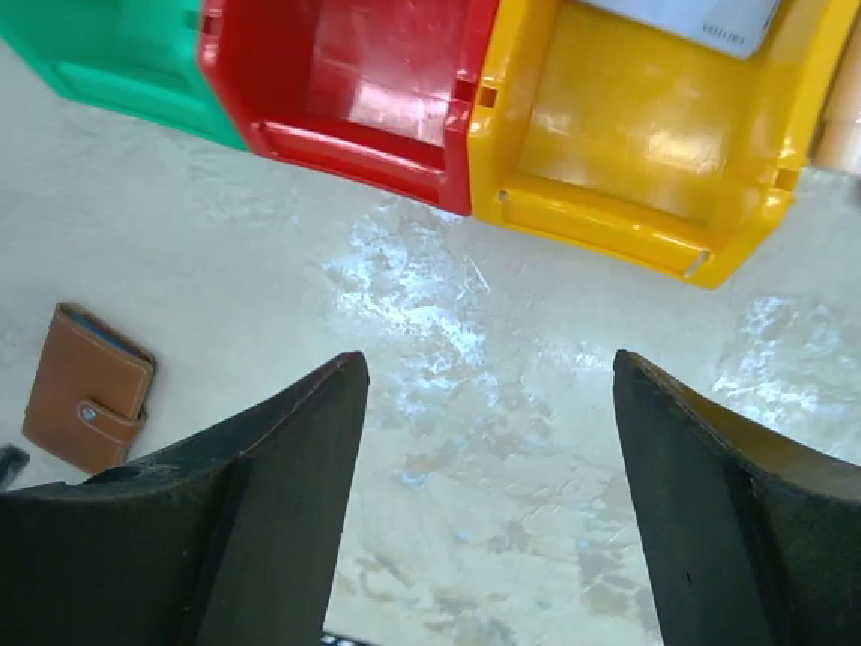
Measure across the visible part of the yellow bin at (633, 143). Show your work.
True size ~ 12.1 cm
Edge pixels: (498, 16), (820, 113)
Size in the image = sqrt((820 - 498)**2 + (113 - 16)**2) = 336 px
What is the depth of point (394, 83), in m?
0.31
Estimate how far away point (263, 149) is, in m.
0.30
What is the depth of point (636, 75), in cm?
28.6
